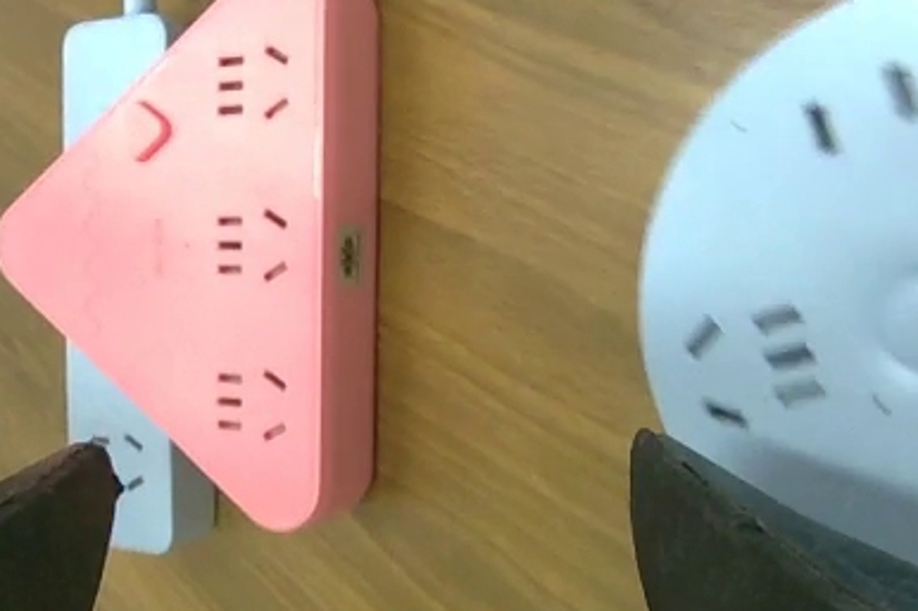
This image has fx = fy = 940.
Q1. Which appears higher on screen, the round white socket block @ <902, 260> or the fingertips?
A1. The round white socket block @ <902, 260>.

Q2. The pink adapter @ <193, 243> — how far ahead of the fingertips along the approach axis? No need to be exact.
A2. 0.10 m.

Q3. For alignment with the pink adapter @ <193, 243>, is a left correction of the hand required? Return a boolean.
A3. True

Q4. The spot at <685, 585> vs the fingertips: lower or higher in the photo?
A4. Lower.

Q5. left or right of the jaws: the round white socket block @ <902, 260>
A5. Right.

